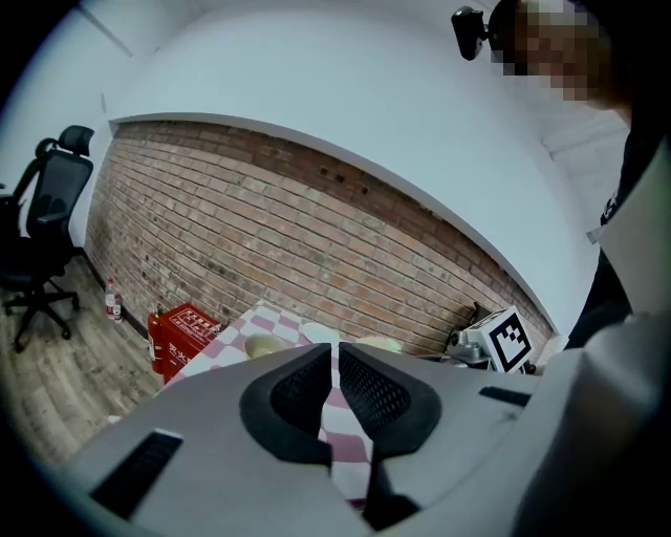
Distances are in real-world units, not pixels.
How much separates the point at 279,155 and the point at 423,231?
0.76 metres

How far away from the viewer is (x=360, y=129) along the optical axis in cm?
48.2

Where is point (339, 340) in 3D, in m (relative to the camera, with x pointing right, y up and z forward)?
(0.011, -0.308, 0.639)

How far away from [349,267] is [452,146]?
0.72 m

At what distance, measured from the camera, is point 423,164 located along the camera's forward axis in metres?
0.51

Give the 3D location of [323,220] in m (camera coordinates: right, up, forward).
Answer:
(-0.056, 0.202, 0.660)

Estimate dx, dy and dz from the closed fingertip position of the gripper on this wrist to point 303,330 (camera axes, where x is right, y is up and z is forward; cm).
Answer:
(-13.7, -19.2, 47.7)

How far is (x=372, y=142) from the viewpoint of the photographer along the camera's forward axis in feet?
1.61

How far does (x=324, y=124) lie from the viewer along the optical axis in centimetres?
47.3

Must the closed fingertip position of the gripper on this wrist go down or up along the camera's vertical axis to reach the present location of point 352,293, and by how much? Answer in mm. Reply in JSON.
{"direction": "down", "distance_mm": 60}

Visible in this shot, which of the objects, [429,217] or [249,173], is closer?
[249,173]

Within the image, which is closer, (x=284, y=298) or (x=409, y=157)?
(x=409, y=157)

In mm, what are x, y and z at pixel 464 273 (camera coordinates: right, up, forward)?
(707, -29, 737)

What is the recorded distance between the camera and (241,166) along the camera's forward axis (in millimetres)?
604

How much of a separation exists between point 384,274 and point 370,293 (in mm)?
106

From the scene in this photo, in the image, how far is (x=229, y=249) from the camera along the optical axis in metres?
0.64

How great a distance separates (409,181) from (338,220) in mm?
324

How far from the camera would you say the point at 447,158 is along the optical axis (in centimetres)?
50.9

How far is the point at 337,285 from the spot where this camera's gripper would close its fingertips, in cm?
58.6

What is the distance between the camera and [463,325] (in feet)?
2.57

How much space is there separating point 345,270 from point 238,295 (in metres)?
0.51

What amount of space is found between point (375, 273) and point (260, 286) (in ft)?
1.72

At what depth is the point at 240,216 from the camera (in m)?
0.63

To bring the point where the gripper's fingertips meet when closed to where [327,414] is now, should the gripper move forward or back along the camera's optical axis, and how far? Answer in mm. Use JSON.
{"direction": "forward", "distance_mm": 173}
